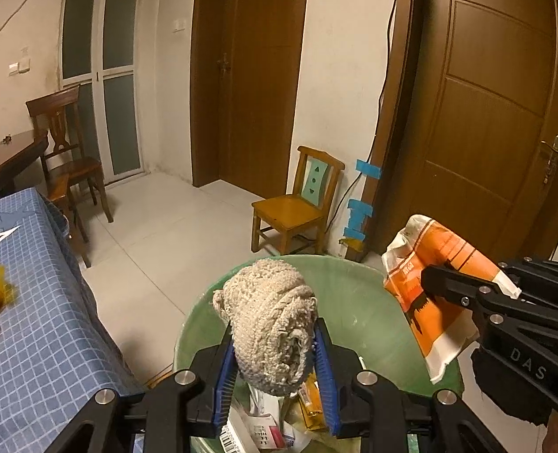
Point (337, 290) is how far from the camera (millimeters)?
279
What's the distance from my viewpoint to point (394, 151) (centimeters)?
107.3
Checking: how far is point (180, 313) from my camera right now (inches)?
39.1
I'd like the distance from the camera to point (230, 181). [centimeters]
199.8
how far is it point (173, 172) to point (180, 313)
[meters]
1.459
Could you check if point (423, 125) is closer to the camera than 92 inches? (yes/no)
Yes
